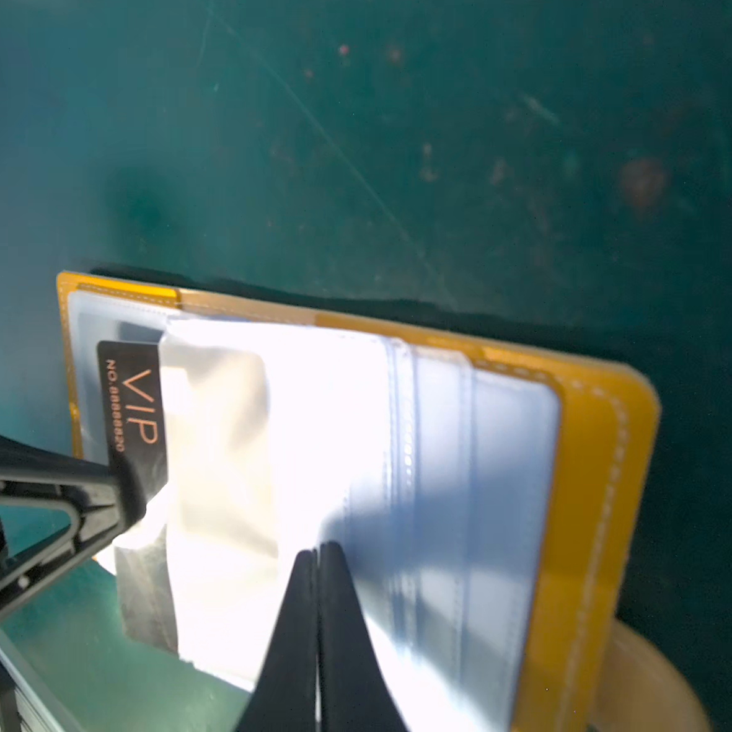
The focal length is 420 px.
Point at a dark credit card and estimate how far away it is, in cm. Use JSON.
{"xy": [129, 366], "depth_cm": 11.4}
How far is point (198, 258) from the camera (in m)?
0.113
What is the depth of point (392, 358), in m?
0.078
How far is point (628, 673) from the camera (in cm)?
7.1
